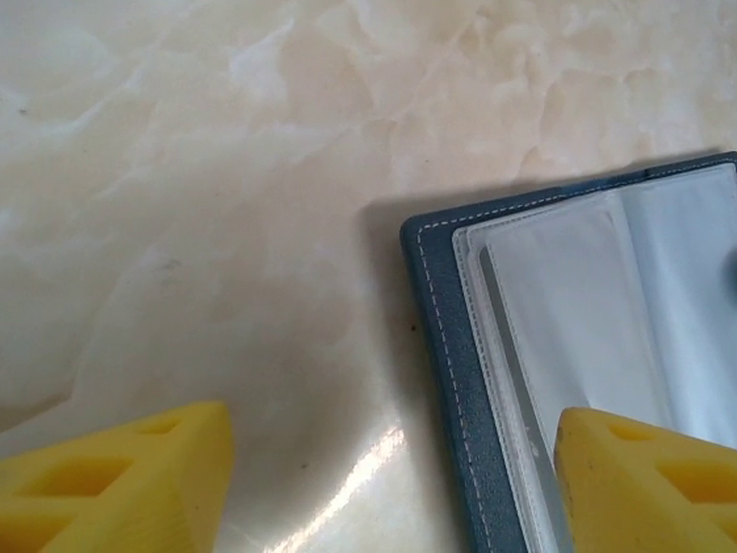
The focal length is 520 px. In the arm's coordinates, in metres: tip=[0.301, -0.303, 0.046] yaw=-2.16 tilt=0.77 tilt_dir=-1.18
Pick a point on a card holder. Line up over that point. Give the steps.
Card holder: at (623, 296)
Going straight down, the gripper lands at: (331, 407)
Offset right in the image ≈ 0.088 m
Offset up in the image ≈ 0.028 m
Image right, in the arm's axes = (cos(yaw), sin(yaw)) = (cos(-2.16), sin(-2.16)) = (-0.556, -0.831)
Image up, in the arm's axes = (-sin(yaw), cos(yaw)) = (0.831, -0.556)
Move = offset right × image right + offset up × image up = 0.088 × (-0.556, -0.831) + 0.028 × (0.831, -0.556) = (-0.026, -0.089) m
Goal = tip + move = (0.301, -0.303) + (-0.026, -0.089) = (0.275, -0.392) m
Distance to move = √((-0.026)² + (-0.089)²) = 0.093 m
Lined up before moving (within 0.02 m)? 0.093 ≥ 0.02, so no
